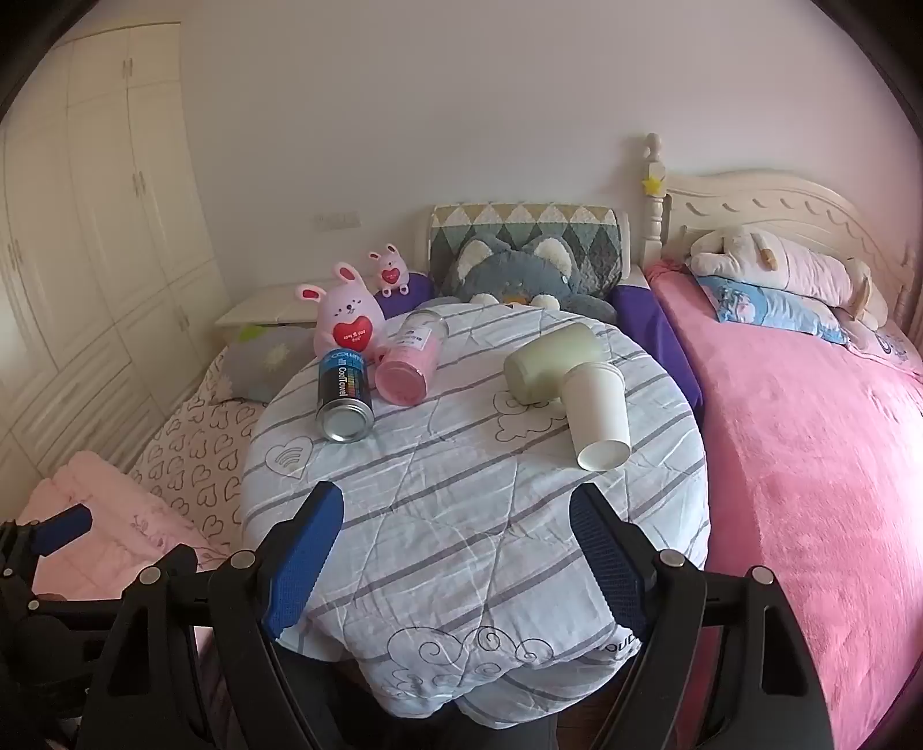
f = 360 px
Suppose the blue-and-black can at <344, 394> is centered in the frame; which way should the camera turn to center the grey plush at <507, 274> instead, right or left?
right

In pixel coordinates, is x of the blue-and-black can at <344, 394> minus x of the grey plush at <507, 274> negative or positive?
negative

Suppose both were swapped for identical balls at the same spots. Which ball would appear larger, the blue-and-black can at <344, 394> or the grey plush at <507, 274>?
the blue-and-black can

Reading the picture downward from its upper edge, which comes last, the blue-and-black can at <344, 394> or the grey plush at <507, 274>?
the blue-and-black can

